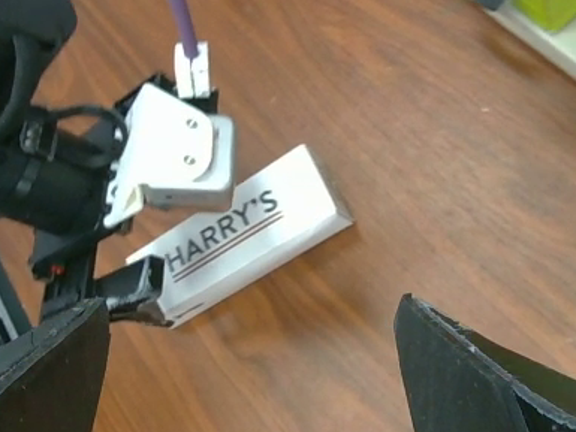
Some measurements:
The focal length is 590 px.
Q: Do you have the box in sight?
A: yes
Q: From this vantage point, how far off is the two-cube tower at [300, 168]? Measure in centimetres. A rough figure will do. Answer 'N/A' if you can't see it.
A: N/A
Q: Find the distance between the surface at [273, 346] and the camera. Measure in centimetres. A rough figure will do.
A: approximately 41 cm
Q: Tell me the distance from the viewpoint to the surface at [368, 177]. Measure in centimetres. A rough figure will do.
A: approximately 41 cm
